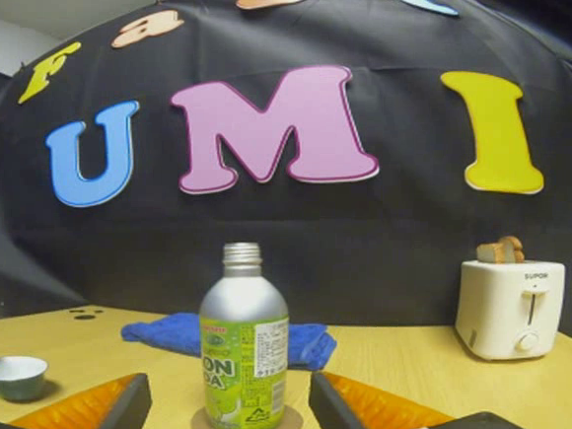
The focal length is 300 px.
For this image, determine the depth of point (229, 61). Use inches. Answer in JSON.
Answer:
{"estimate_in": 20.1}
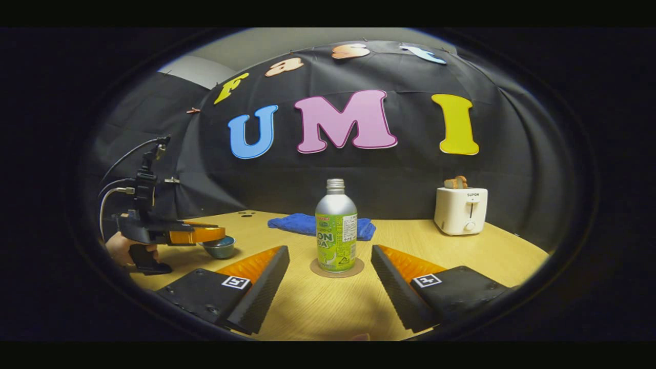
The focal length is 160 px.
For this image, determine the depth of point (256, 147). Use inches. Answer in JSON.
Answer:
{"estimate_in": 23.0}
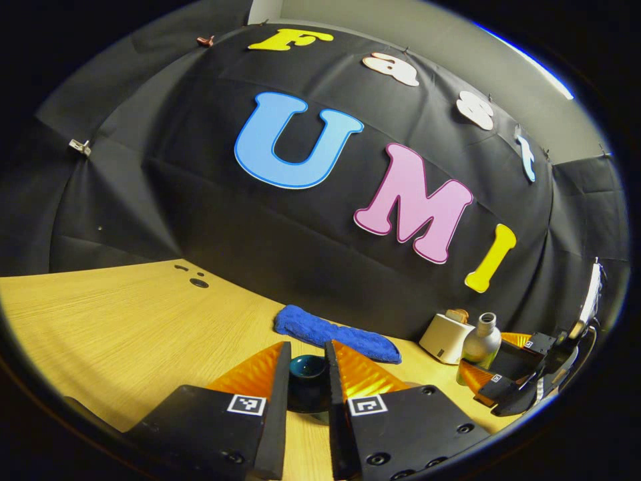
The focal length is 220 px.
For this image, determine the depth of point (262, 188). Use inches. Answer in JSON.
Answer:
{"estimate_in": 24.0}
